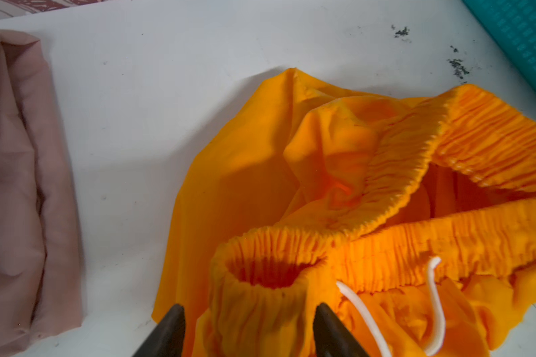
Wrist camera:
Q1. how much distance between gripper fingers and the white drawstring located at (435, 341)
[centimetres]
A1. 12.4cm.

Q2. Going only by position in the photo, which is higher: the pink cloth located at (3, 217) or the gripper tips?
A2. The pink cloth located at (3, 217).

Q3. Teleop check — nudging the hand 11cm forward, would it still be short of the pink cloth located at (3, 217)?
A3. No.

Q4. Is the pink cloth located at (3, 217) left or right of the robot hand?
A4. Left.

